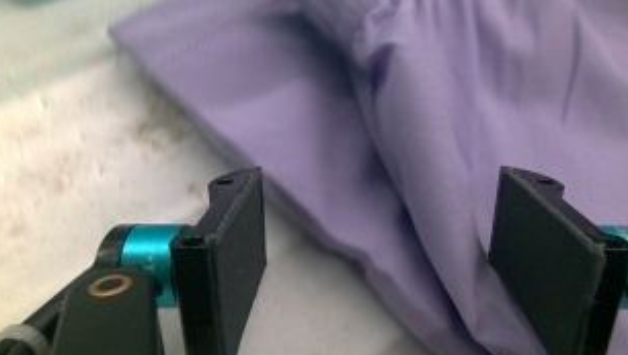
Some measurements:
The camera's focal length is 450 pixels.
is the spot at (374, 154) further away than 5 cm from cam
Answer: yes
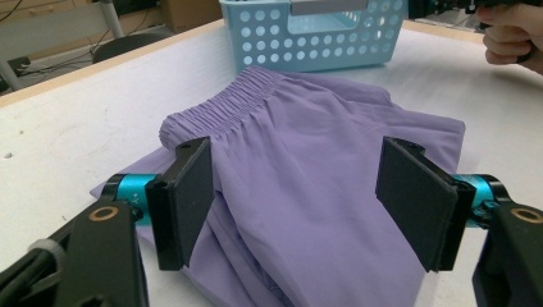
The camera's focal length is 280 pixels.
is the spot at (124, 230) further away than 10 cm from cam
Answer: no
